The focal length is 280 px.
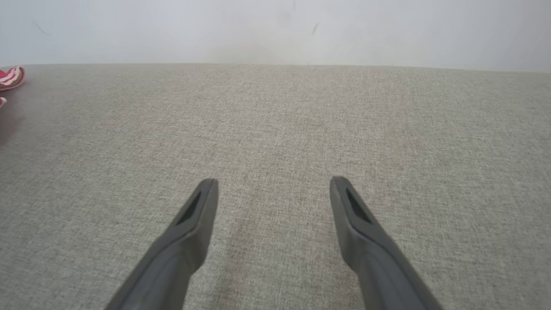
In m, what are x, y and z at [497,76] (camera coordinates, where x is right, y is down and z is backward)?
(0.218, -0.077, -0.267)

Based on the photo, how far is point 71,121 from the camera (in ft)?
0.792

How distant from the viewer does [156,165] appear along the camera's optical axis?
18.6cm

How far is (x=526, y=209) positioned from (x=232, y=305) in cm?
15.1

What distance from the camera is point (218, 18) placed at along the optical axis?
48.8cm

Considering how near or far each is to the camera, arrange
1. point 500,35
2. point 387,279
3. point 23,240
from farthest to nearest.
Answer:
1. point 500,35
2. point 23,240
3. point 387,279

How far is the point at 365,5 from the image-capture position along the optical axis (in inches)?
16.55

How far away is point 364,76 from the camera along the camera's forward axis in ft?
0.913

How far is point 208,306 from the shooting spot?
0.386 ft

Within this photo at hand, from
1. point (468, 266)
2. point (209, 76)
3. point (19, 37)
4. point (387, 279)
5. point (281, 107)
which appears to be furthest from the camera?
point (19, 37)

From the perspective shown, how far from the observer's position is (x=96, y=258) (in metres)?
0.139

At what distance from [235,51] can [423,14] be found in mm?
313

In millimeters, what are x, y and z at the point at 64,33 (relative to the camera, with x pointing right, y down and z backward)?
(-434, -251, -578)

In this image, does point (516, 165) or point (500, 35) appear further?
point (500, 35)

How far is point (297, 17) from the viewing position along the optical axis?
1.495ft

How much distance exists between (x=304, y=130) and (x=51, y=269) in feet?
0.537

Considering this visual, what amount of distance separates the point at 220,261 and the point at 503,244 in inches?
5.13

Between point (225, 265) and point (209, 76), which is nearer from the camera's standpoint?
point (225, 265)

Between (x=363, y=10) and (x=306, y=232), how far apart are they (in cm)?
40.4

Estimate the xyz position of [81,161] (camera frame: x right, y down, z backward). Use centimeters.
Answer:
(-13.4, 0.5, -19.7)

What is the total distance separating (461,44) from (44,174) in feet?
1.735

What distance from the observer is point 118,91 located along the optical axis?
283 mm

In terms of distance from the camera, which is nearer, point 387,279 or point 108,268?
point 387,279
